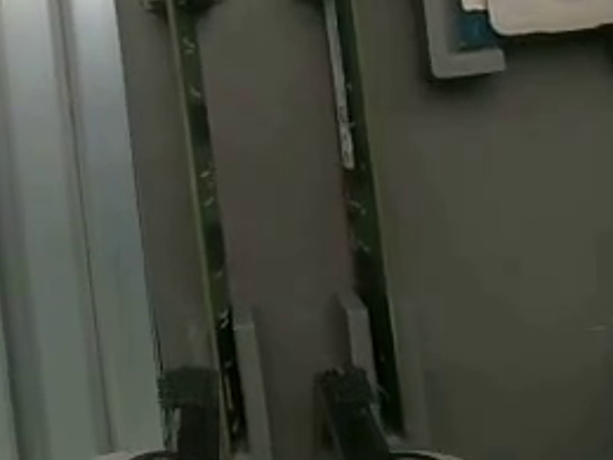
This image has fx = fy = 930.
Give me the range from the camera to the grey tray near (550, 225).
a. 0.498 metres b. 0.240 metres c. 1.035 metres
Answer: b
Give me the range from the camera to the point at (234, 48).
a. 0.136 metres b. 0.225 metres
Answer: b
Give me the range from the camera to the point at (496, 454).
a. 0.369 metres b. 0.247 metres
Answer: b
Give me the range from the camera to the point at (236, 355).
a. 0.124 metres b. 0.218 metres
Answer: b
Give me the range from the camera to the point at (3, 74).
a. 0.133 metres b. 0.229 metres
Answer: b
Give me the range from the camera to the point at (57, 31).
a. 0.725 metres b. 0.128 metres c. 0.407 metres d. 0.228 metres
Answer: d
